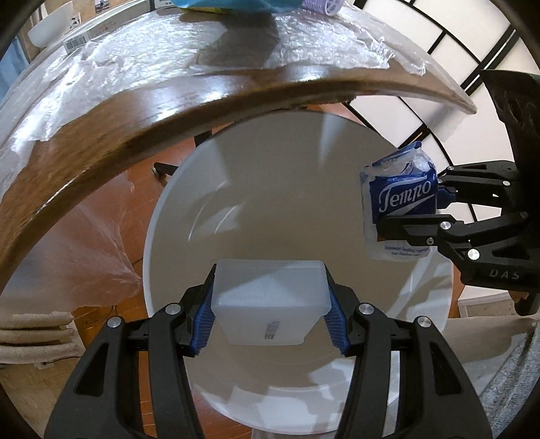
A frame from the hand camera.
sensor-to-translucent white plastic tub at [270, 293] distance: 8.9 centimetres
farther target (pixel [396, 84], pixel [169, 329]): Pixel [396, 84]
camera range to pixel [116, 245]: 50.1 centimetres
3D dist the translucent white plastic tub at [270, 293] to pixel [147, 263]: 7.6 centimetres
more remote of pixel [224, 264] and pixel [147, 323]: Pixel [224, 264]
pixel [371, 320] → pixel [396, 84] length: 12.5 centimetres
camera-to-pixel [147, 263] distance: 10.8 centimetres
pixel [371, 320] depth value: 6.6 centimetres
